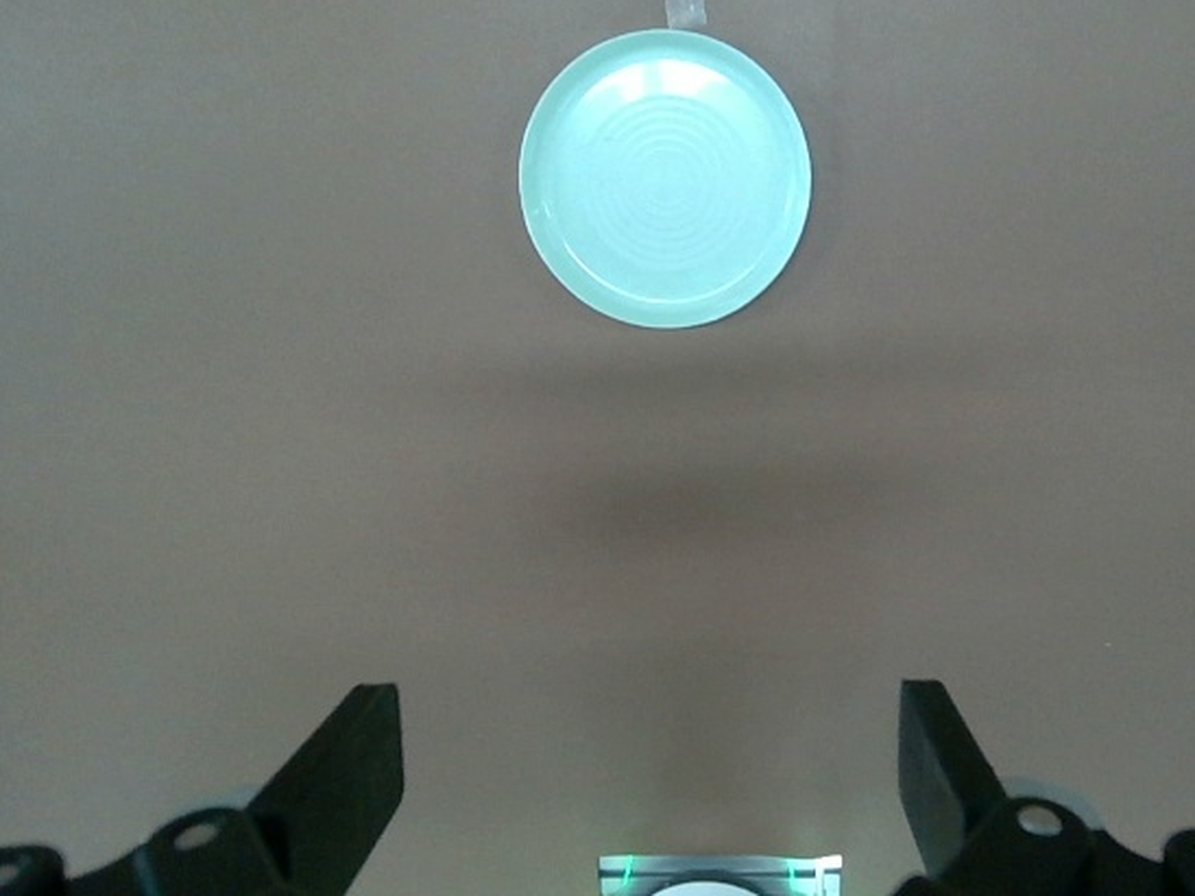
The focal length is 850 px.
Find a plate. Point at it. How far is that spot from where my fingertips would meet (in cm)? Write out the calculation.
Where the fingertips would meet: pixel (651, 701), depth: about 16.4 cm
Plate: pixel (666, 153), depth: about 54.3 cm
Forward = object depth - fingertip depth = 54.3 - 16.4 = 37.9 cm
Right of the fingertips: about -1.4 cm
Down from the fingertips: about -20.9 cm
Total distance = sqrt(forward^2 + right^2 + down^2) = sqrt(37.9^2 + (-1.4)^2 + (-20.9)^2) = 43.3 cm
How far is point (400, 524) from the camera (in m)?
0.614
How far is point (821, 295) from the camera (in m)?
0.565
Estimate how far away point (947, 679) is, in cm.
62.8
